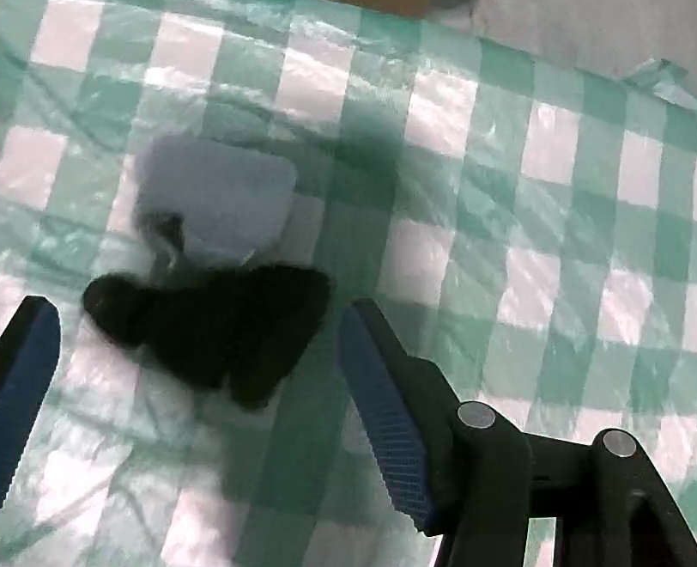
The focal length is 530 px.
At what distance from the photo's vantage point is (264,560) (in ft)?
0.693

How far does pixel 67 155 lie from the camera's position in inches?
8.01

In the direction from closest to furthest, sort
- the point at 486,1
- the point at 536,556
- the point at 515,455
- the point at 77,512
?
1. the point at 515,455
2. the point at 77,512
3. the point at 536,556
4. the point at 486,1

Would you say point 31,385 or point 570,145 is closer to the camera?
point 31,385

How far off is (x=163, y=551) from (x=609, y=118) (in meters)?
0.289

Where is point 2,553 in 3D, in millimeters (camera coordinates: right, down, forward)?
(-141, 134, 182)

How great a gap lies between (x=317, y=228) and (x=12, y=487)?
0.179 meters

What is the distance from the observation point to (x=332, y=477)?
0.223 m

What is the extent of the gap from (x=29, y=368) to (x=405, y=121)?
0.620ft

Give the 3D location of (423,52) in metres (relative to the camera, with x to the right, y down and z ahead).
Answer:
(0.038, -0.101, 0.224)

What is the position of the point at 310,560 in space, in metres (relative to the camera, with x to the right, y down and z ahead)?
(-0.009, 0.125, 0.216)

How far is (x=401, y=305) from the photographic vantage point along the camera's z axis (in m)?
0.234

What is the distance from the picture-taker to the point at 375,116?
0.746 feet

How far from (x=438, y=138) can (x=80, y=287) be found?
171 mm

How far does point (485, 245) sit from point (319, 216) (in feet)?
0.257

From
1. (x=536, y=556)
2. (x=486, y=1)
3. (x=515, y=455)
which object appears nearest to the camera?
(x=515, y=455)

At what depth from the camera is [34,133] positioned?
0.199 m

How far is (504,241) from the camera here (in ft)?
0.791

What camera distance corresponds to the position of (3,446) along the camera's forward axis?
0.237 ft

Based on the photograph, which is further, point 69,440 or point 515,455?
point 69,440

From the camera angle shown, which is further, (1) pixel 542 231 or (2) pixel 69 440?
(1) pixel 542 231

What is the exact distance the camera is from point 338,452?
8.84 inches

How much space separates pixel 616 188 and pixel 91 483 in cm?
28.2
